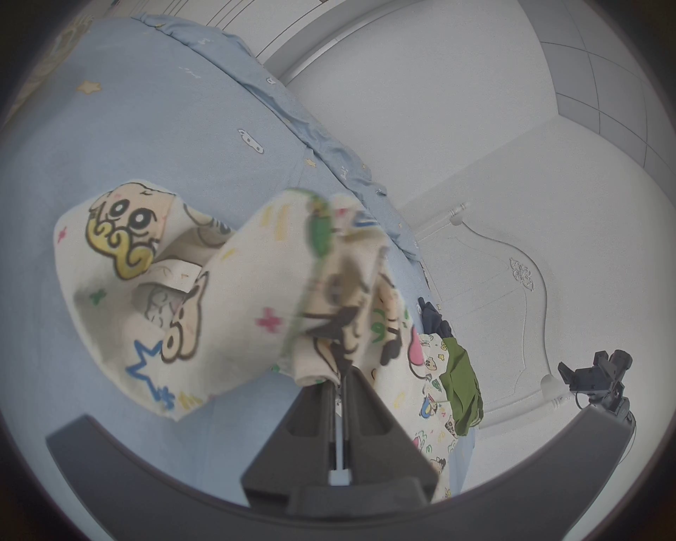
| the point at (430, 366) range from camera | 352 mm |
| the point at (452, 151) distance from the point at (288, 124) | 1672 mm |
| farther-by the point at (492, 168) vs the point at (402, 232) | 374 mm |
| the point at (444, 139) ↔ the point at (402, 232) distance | 1265 mm |
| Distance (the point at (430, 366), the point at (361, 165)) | 772 mm |
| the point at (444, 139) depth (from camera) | 1258 mm |
